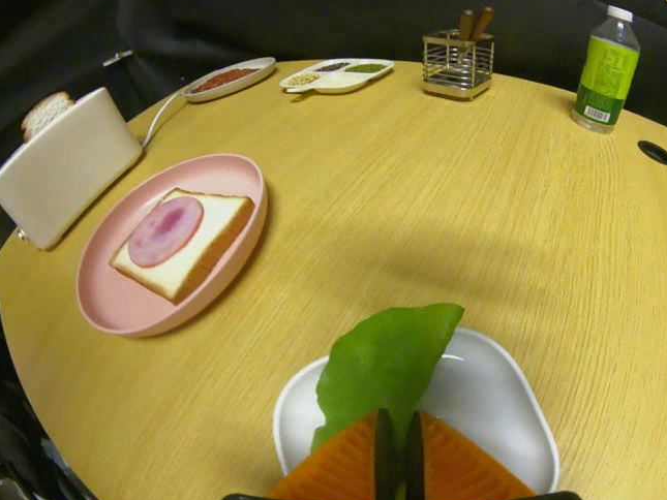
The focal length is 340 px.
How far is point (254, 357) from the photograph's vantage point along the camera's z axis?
0.203 m

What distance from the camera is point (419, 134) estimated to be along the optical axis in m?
0.332

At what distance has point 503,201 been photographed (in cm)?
24.4

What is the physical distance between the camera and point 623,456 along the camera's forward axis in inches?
3.93

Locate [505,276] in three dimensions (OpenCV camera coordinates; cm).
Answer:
(11.1, 1.8, 20.0)

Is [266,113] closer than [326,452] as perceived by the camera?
No

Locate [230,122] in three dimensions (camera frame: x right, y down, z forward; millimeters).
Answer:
(-164, -221, 466)

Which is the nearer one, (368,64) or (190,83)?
(368,64)

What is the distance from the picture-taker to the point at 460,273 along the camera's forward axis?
209mm

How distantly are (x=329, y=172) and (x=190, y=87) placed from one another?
56.6 cm

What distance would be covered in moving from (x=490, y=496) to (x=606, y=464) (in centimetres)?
12.3

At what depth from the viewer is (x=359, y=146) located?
336 millimetres

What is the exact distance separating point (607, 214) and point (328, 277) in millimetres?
236

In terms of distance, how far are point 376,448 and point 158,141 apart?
0.600 meters

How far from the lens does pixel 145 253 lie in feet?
0.837

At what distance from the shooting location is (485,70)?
1.209 ft

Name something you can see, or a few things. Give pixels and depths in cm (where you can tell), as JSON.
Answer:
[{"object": "green leaf", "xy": [386, 361]}, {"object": "green-labelled bottle", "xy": [607, 73], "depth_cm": 23.2}, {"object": "pink plate", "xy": [122, 309], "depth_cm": 24.6}, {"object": "small oval dish", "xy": [230, 76], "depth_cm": 60.4}, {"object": "divided white condiment dish", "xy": [338, 73], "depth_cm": 47.6}, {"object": "white tray", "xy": [504, 417], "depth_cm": 14.0}]

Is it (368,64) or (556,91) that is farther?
(368,64)
